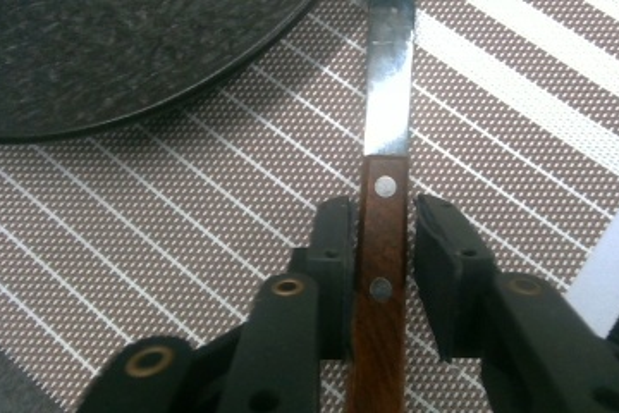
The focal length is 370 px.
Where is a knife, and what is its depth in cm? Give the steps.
Position in the image: (375, 384)
Opposite edges: (362, 205), (406, 207)
Apparent size = sqrt((406 - 362)^2 + (207 - 205)^2) = 44 px
Actual size: about 1.1 cm
Distance from the camera = focal length * actual size / apparent size = 370 * 1.1 / 44 = 9.3 cm
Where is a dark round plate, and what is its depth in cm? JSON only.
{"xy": [91, 62], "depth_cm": 10.7}
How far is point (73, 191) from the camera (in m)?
0.118
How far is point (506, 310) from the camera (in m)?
0.064
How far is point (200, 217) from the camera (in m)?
0.117
